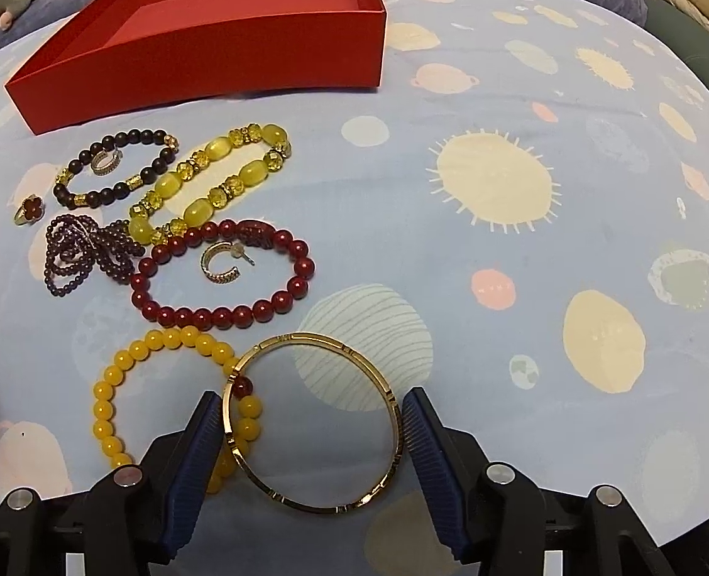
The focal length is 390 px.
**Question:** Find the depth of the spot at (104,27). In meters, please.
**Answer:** The depth is 0.246 meters.

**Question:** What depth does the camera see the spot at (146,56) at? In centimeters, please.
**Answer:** 16.4 centimeters from the camera.

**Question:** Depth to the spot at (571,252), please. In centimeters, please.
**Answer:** 15.9 centimeters from the camera.

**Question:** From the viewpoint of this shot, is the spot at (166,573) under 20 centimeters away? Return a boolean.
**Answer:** True

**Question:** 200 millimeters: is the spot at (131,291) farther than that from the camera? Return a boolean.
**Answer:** False

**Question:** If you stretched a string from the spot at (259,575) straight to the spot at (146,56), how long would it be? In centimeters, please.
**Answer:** It comes to 24.4 centimeters.

